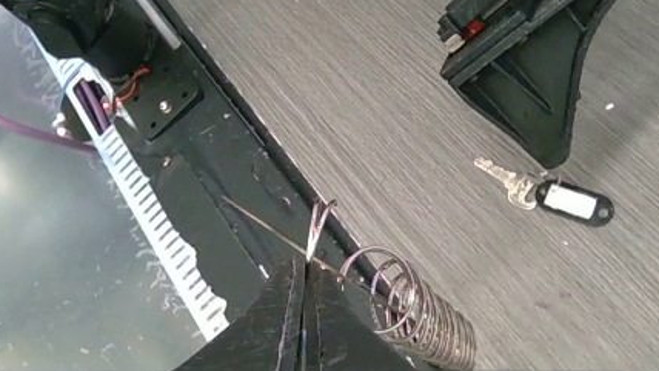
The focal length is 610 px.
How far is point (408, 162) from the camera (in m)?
0.444
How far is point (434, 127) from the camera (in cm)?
44.2
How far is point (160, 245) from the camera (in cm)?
51.2
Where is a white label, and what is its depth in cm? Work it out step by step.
Location: (561, 199)
Edge pixels: (546, 193), (594, 210)
Size in the image = √((594 - 546)² + (210 - 193)²) = 51 px
Real size ≈ 3.1 cm
Distance from the camera = focal length · real size / size in the image = 610 · 3.1 / 51 = 37.1 cm
